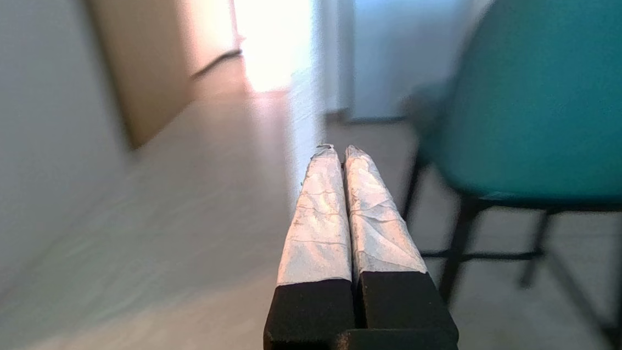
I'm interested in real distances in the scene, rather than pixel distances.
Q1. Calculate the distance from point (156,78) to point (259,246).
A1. 1.45 metres

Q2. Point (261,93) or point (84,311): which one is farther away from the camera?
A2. Point (261,93)

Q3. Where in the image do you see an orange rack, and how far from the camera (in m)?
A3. Can't see any orange rack

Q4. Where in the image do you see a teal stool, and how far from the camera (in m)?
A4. (555,86), 0.38 metres

